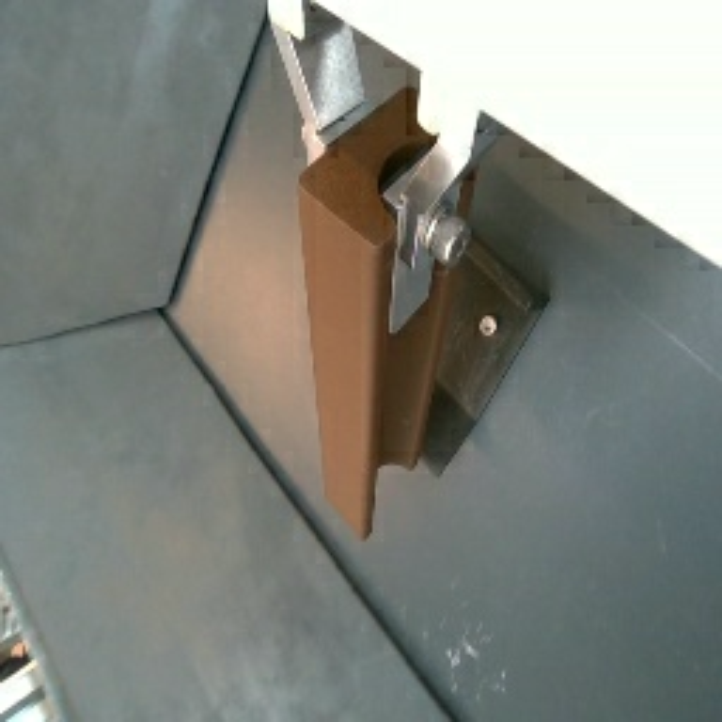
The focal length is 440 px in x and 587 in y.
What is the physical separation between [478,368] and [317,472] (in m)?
0.158

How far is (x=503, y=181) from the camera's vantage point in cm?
28.6

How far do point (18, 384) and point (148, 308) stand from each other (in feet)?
0.442

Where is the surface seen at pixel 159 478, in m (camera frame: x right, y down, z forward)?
(-0.174, 0.079, 0.394)

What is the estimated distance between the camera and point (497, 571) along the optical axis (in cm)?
30.7

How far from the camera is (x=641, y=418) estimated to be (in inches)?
10.14

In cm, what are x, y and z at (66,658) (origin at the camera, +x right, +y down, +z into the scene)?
(-22.5, 17.5, 34.2)

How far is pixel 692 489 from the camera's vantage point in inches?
9.75

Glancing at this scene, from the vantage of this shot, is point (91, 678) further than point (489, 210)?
Yes

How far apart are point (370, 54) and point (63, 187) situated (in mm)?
289

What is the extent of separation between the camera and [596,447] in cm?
27.0

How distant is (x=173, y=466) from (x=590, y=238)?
14.08 inches

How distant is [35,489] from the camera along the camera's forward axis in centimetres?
39.1

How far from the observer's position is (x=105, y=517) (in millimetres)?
381

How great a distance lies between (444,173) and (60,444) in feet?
1.418

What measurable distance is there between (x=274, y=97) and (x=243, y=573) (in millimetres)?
301

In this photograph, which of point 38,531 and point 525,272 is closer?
point 525,272

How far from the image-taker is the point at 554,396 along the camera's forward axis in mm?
280

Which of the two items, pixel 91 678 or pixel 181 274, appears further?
pixel 181 274

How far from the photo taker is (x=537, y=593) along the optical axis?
0.966ft

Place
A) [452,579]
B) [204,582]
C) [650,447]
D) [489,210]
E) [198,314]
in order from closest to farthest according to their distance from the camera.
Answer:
[650,447] → [489,210] → [452,579] → [204,582] → [198,314]

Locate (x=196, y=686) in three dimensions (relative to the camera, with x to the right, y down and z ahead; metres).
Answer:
(-0.120, 0.187, 0.333)

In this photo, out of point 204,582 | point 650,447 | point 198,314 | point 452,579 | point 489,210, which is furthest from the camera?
point 198,314
